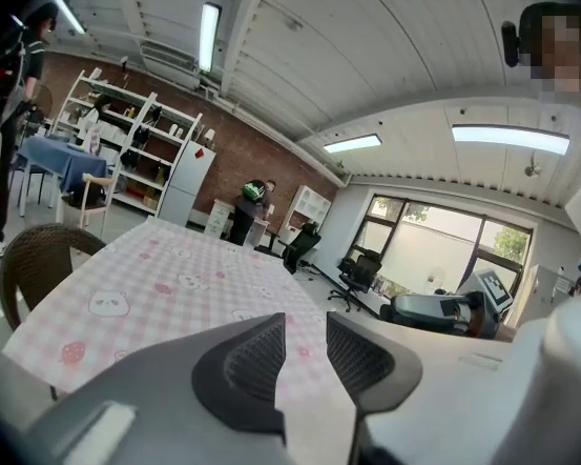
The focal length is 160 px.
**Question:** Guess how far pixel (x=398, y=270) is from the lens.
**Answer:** 2.72 metres

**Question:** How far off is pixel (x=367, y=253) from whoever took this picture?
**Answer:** 2.95 metres

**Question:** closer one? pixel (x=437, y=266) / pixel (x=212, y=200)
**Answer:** Pixel (x=437, y=266)

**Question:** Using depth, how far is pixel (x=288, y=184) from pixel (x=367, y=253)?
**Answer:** 2.42 metres

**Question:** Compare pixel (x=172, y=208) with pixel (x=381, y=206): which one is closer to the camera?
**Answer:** Pixel (x=172, y=208)

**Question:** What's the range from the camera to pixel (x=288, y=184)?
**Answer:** 3.82 metres

